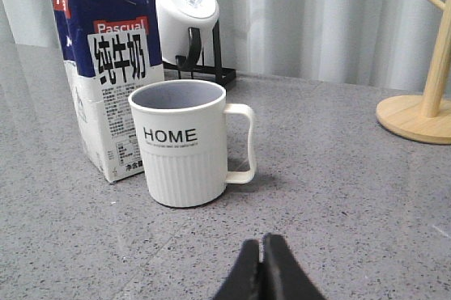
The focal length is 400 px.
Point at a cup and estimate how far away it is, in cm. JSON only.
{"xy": [179, 114], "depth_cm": 31.3}
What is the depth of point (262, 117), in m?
0.547
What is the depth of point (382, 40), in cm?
68.7
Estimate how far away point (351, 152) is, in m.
0.459
